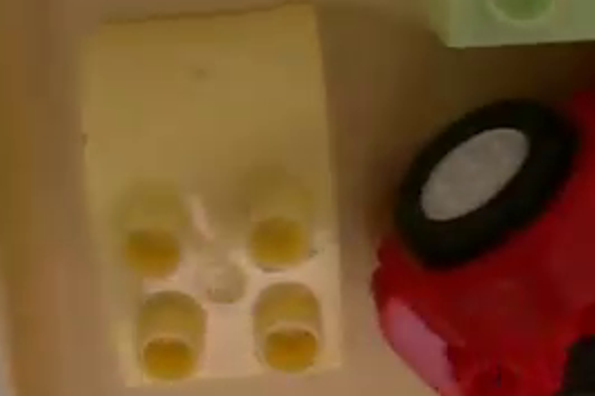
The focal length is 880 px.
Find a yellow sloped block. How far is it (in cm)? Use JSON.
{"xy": [215, 195], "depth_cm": 11.1}
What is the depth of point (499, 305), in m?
0.11
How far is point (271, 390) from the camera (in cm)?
14.8
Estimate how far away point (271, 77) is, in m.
0.11
